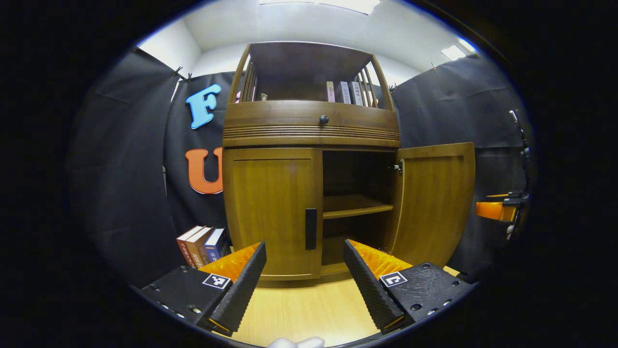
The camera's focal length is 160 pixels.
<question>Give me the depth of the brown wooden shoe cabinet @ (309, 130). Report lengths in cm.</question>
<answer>It's 39.0 centimetres away.</answer>
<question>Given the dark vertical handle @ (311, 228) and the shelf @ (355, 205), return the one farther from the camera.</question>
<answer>It would be the shelf.</answer>
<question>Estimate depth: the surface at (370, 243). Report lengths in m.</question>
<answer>It's about 0.600 metres away.</answer>
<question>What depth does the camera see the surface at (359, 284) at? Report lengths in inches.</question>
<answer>The camera is 3.4 inches from the surface at (359, 284).</answer>
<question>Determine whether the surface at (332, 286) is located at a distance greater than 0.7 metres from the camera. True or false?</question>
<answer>false</answer>
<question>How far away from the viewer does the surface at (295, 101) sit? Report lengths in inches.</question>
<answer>Around 15.1 inches.</answer>
